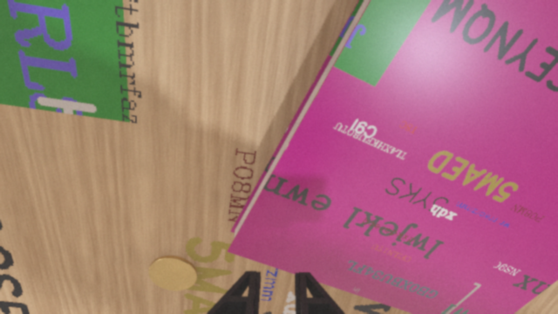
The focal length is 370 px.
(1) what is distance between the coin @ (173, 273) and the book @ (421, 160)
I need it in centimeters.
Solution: 12.9
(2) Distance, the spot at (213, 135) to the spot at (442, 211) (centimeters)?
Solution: 9.7
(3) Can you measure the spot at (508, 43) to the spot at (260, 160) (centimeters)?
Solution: 9.4
